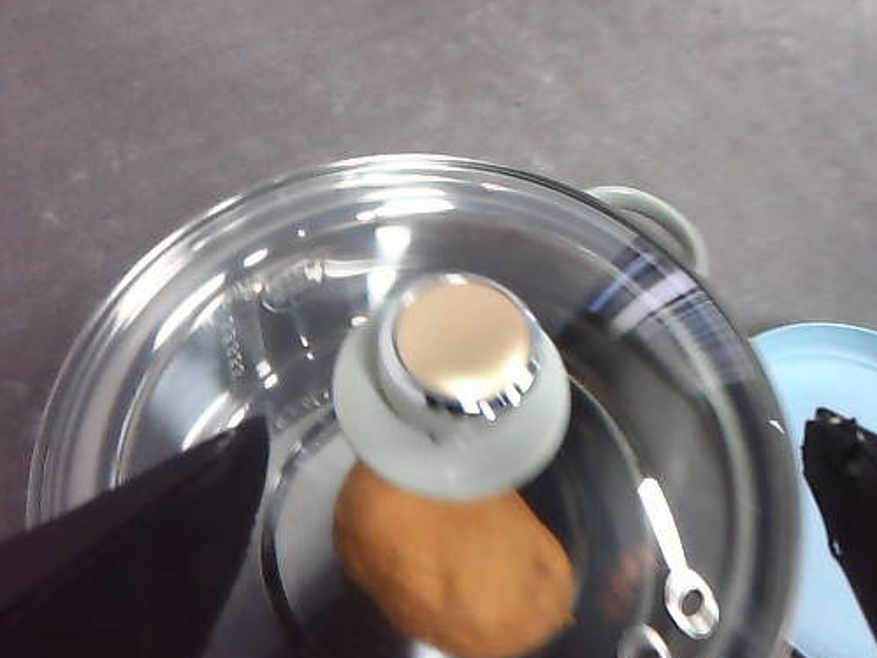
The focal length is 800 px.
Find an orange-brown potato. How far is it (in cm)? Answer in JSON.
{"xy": [456, 572], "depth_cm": 27.7}
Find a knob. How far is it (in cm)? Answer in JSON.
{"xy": [456, 382], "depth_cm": 21.9}
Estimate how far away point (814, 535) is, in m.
0.41
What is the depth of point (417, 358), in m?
0.22
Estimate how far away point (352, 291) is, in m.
0.34
